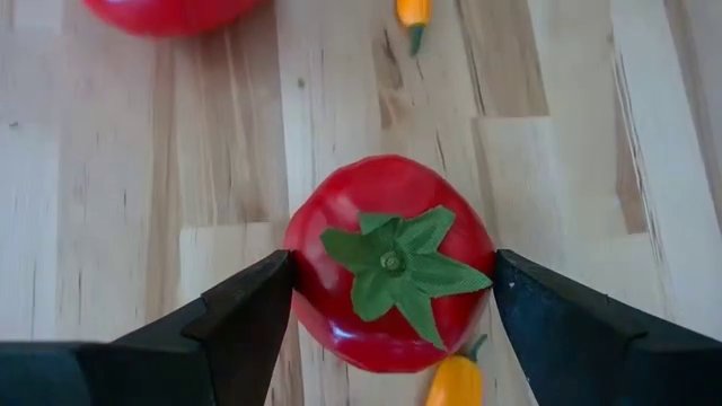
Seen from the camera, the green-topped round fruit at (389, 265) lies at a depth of 9.4 centimetres.
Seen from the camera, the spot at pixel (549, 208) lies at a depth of 16.5 centimetres.
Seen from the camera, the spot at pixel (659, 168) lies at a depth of 17.7 centimetres.
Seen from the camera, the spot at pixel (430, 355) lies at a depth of 9.8 centimetres.
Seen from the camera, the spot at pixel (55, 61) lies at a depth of 14.0 centimetres.
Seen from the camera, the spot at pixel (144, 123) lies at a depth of 14.2 centimetres.
